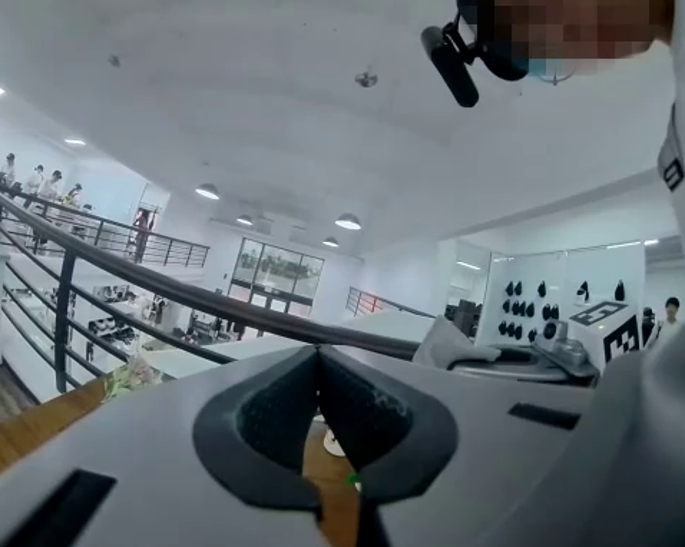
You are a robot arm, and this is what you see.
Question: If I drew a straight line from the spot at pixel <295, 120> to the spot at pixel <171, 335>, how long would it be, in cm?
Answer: I'd say 344.3 centimeters.

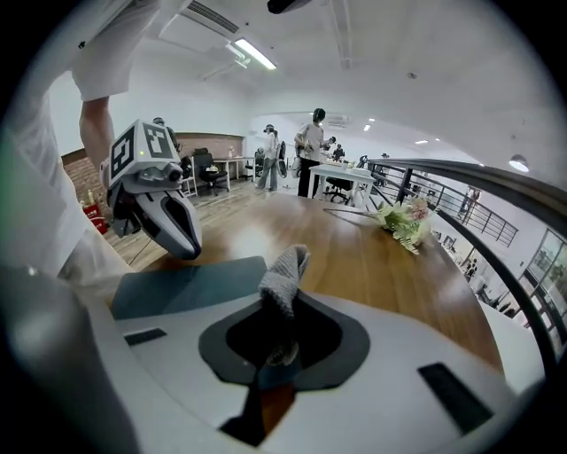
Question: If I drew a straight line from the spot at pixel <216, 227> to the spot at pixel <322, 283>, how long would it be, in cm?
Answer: I'd say 24.5 centimeters.

